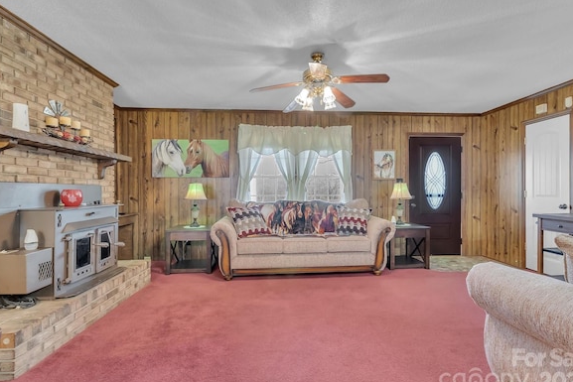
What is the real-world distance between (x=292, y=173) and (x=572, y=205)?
11.6 feet

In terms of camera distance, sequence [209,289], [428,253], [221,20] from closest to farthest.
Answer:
[221,20]
[209,289]
[428,253]

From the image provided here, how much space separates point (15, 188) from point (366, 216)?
11.9 ft

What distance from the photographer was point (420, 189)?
5104mm

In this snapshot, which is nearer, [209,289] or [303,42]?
[303,42]

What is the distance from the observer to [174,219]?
16.1 ft

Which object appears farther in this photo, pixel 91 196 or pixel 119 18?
pixel 91 196

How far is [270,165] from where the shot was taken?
5025mm

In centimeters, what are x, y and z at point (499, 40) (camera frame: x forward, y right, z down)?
(260, 179, -127)

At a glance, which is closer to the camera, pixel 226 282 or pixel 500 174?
pixel 226 282

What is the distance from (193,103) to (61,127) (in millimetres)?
2029

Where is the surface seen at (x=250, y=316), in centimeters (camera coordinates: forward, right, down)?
(267, -30, 107)

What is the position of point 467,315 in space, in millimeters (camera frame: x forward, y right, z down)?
(2605, 1539, 1057)

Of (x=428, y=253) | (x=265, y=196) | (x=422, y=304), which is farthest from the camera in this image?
(x=265, y=196)

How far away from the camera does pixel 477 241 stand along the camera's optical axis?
200 inches

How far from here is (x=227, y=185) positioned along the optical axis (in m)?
4.94

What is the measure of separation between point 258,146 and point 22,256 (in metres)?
3.26

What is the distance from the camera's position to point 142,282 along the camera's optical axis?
3480mm

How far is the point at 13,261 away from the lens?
2.17 m

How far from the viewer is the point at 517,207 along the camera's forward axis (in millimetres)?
4382

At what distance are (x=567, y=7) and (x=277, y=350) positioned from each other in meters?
3.06

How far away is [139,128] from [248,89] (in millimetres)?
2042

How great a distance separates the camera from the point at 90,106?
134 inches
